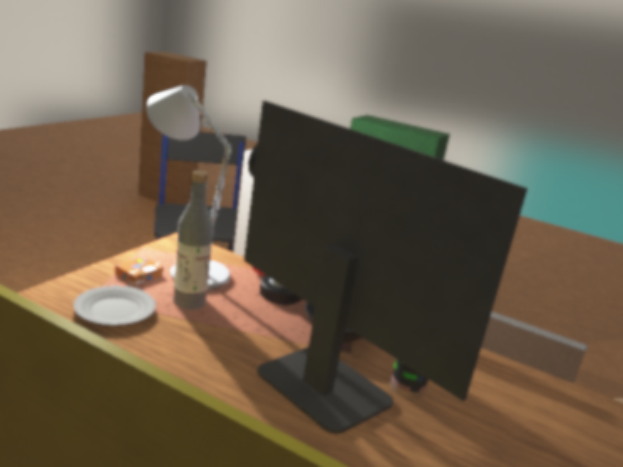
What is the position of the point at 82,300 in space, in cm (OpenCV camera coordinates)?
(-48.2, 14.1, 126.3)

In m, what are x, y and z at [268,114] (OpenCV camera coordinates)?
(-0.079, -0.220, 1.125)

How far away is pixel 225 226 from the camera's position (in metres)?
2.939

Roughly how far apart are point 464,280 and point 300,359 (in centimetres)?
43.6

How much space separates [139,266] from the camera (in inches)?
55.99

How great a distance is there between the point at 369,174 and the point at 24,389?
2.126 ft

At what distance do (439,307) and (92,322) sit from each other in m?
0.705

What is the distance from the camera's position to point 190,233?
1259mm

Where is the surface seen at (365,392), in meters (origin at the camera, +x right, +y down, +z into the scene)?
(0.099, 0.292, 1.124)

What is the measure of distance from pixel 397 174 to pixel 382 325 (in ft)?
0.816

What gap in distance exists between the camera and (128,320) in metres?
1.220

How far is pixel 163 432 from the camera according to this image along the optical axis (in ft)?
2.658

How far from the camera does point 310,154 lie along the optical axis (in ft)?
3.482

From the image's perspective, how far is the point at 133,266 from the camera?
4.648 ft

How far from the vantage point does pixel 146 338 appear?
1.191m

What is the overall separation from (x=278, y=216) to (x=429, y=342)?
376 millimetres

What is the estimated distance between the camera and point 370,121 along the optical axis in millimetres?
2521
